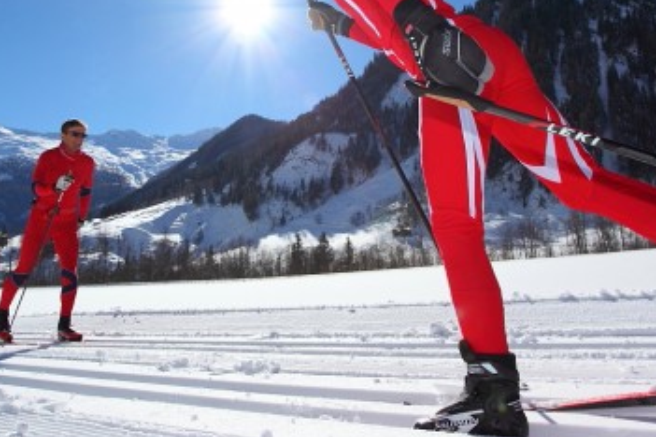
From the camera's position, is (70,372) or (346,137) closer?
(70,372)

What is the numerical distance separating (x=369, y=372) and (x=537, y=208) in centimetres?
4658

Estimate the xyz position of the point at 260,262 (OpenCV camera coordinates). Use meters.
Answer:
(-2.36, 1.50, 21.07)

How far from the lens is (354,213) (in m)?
58.3

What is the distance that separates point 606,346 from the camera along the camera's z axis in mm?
3096

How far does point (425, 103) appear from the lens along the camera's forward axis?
2.01 meters

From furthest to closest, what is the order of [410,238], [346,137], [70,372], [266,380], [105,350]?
[346,137] > [410,238] > [105,350] > [70,372] > [266,380]

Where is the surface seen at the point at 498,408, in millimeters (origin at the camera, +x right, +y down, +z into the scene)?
(492, 541, 1724)

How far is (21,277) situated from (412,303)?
3.93 meters

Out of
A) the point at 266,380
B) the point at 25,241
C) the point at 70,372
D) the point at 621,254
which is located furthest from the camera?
the point at 621,254

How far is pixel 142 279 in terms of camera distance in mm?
20850

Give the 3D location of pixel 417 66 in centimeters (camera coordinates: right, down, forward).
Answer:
(32, -53, 199)

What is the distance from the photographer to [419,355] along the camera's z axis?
130 inches

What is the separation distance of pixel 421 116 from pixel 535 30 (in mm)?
67428

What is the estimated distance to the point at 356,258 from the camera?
20.7 m

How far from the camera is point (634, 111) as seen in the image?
5074 centimetres

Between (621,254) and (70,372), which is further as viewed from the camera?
(621,254)

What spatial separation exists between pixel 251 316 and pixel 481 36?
4.63 meters

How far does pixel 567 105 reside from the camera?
5276cm

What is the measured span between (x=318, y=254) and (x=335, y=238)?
3282cm

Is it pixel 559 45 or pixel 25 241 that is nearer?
pixel 25 241

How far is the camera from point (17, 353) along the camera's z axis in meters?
4.53

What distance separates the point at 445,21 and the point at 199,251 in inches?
2741
